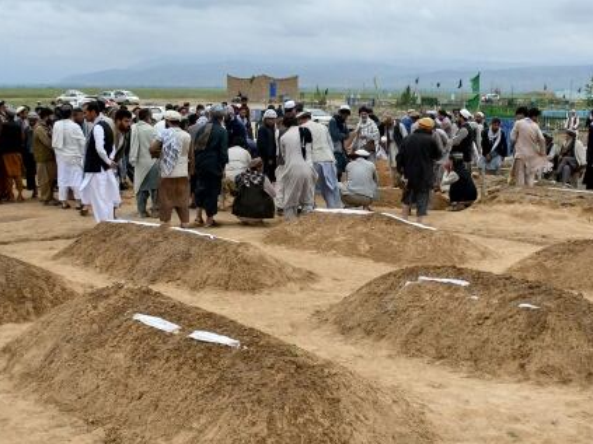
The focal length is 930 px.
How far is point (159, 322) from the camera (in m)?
6.332
